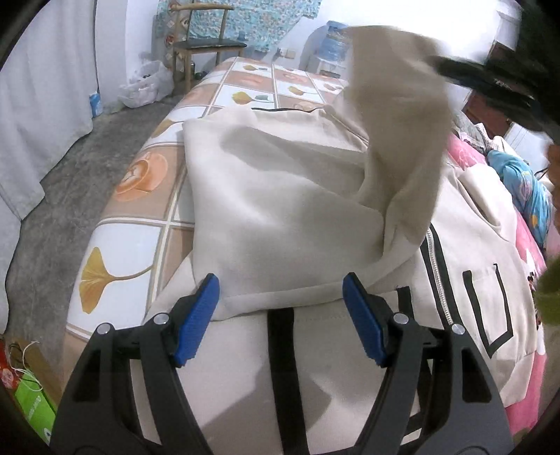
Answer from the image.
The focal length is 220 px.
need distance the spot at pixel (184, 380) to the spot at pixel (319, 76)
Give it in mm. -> They're about 665 millimetres apart.
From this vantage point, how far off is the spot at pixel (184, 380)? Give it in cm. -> Depth: 8.8 centimetres.
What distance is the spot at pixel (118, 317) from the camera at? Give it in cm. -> The depth is 10.0 centimetres.
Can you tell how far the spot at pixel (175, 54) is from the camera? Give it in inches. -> About 40.0 inches from the camera.
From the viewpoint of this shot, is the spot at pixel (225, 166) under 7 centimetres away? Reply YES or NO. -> NO
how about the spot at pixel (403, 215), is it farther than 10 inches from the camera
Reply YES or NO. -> NO
